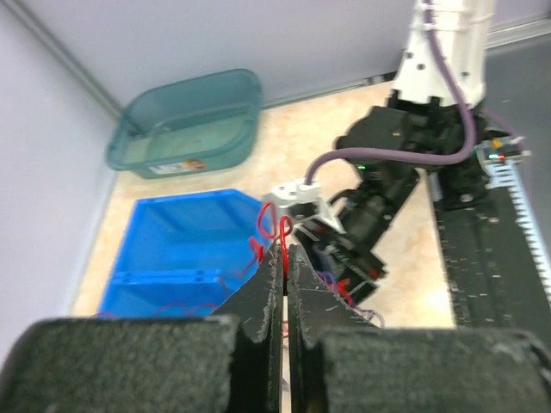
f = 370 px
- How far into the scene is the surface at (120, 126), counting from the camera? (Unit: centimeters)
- Looks like 91.1 centimeters.
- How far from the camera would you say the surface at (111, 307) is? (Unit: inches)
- 23.6 inches, roughly.
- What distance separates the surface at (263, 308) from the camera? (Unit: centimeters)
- Depth: 8.5 centimeters.
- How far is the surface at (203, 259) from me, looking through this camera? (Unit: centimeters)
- Looks like 70.7 centimeters.
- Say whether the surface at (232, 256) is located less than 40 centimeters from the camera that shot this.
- no
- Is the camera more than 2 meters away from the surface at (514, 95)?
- no
